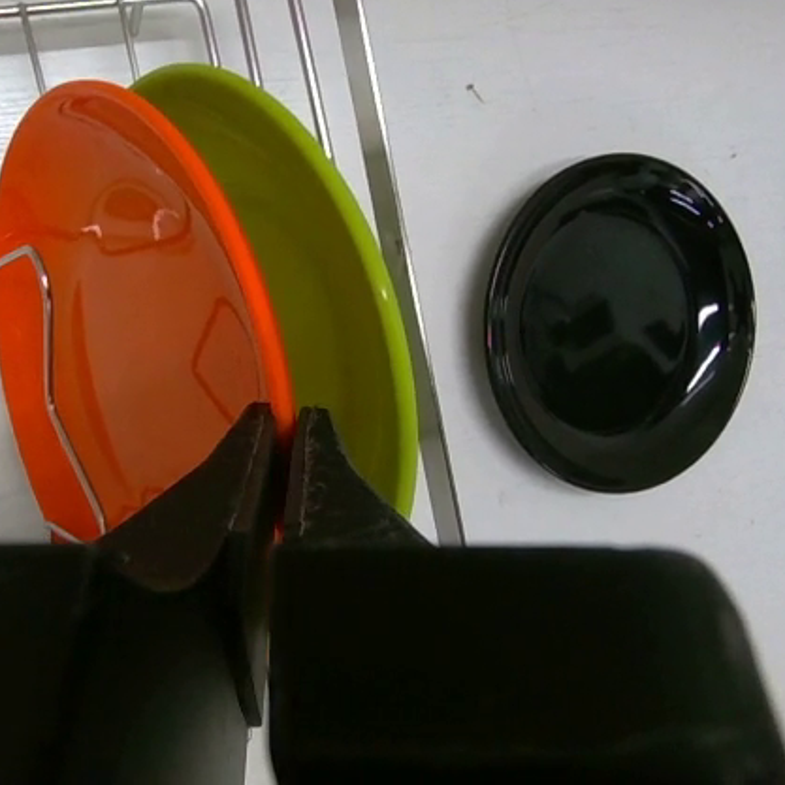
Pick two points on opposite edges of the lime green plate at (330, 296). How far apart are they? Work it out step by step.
Physical size ≈ 10.0 cm
Edge pixels: (203, 66), (415, 469)
Size in pixels = √((415 − 203)² + (469 − 66)²) = 455 px
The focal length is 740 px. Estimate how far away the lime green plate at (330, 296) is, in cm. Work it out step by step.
Depth = focal length × physical size / size in pixels = 740 × 10.0 / 455 = 16.3 cm
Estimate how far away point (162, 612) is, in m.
0.04
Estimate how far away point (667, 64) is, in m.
0.35
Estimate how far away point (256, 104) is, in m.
0.16
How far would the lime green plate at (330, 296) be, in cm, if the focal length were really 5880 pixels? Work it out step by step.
Depth = focal length × physical size / size in pixels = 5880 × 10.0 / 455 = 129.2 cm
